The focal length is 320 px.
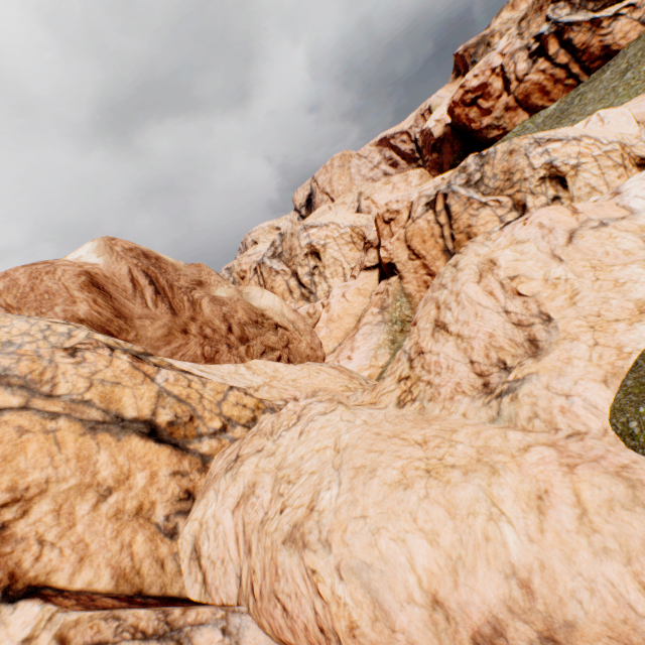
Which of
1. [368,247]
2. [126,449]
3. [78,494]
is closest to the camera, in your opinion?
[78,494]

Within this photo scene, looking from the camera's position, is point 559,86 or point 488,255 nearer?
point 488,255

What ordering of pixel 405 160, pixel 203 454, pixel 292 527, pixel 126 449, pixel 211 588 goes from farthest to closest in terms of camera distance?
pixel 405 160 > pixel 203 454 > pixel 126 449 > pixel 211 588 > pixel 292 527

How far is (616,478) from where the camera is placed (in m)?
2.89

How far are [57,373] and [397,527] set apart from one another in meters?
7.12

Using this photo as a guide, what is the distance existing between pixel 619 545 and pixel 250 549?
4.36m

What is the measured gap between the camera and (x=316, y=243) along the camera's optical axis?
39.6 metres

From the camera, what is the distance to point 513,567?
271 cm

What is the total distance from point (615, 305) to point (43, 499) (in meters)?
8.92

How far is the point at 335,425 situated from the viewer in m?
5.42

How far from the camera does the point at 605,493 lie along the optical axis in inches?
111

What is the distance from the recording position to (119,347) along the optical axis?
885 centimetres

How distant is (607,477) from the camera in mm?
2920

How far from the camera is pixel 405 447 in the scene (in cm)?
428

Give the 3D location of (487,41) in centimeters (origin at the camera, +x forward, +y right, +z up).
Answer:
(6162, 3149, 5363)

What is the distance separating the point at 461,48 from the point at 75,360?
89382 millimetres

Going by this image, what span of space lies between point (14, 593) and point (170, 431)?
3351 millimetres

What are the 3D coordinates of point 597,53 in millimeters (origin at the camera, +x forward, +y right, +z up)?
(41375, 35233, 34458)

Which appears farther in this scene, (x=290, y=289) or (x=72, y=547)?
(x=290, y=289)

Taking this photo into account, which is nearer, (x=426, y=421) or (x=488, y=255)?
(x=426, y=421)

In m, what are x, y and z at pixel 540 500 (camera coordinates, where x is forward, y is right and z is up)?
(2.96, 2.01, -1.64)

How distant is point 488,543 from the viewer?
2.89 meters

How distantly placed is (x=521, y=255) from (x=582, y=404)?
9.18 feet
